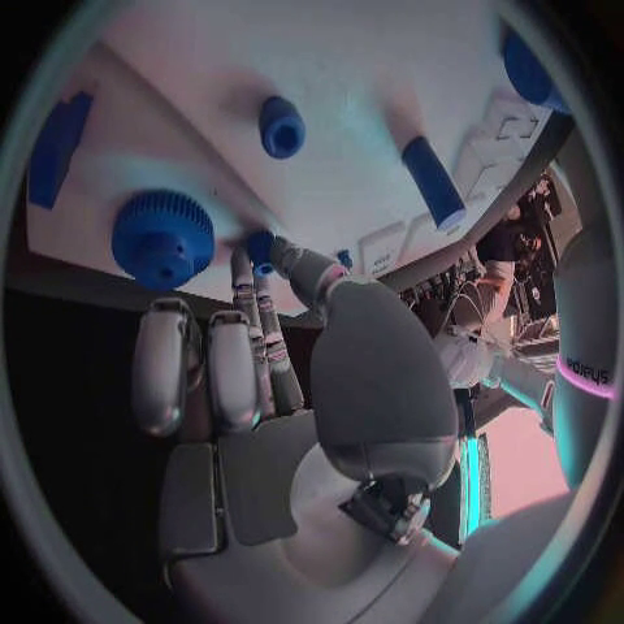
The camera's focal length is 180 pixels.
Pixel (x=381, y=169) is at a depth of 8 cm.
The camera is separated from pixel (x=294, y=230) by 12 cm.
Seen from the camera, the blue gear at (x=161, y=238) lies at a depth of 7 cm.
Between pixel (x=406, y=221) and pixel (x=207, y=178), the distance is 18 cm.
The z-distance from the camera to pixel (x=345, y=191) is 10 cm.
